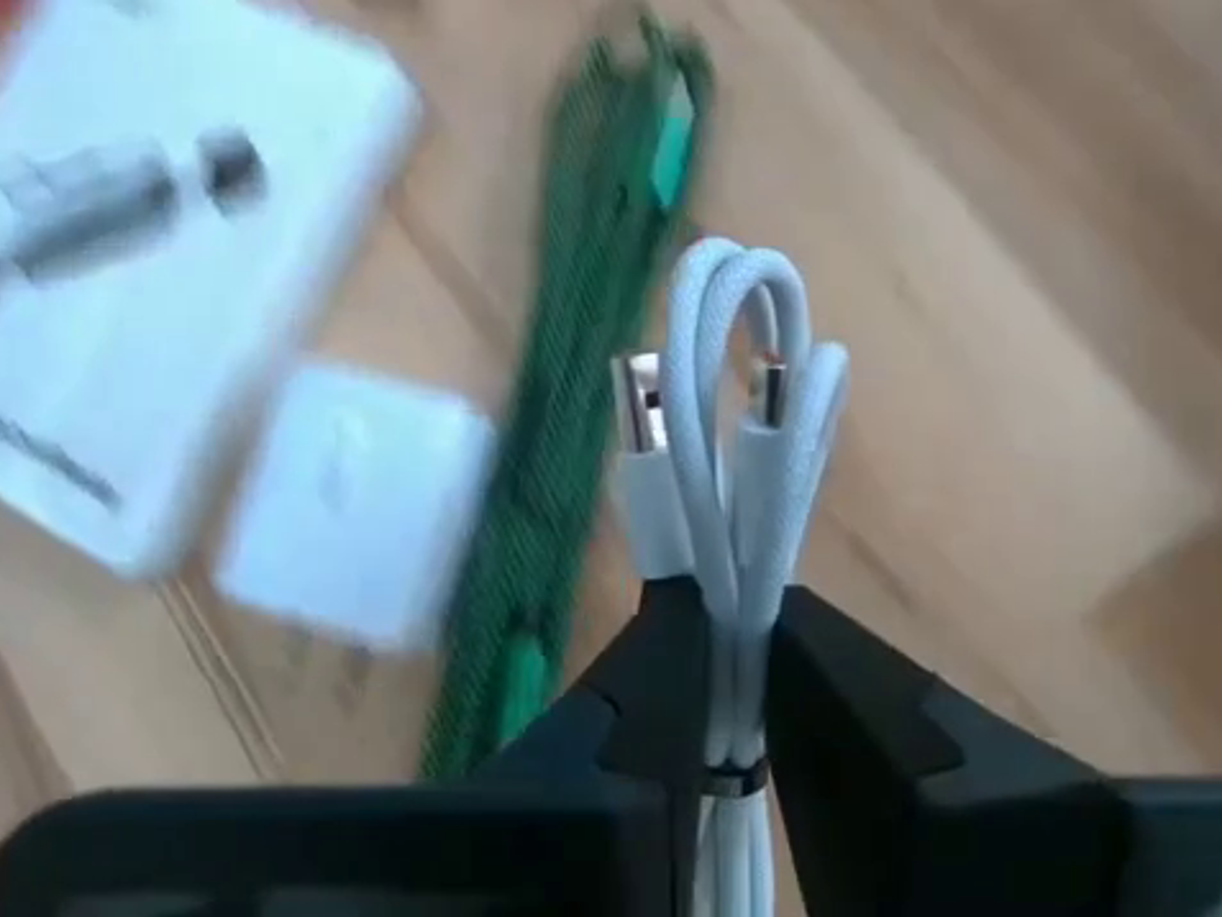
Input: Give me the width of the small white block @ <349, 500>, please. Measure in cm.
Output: 4.0 cm
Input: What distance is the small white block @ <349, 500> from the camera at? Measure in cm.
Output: 14.7 cm
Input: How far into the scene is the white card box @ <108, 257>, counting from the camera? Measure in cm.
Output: 17.1 cm
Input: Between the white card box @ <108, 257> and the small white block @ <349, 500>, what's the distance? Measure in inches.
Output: 3.2 in
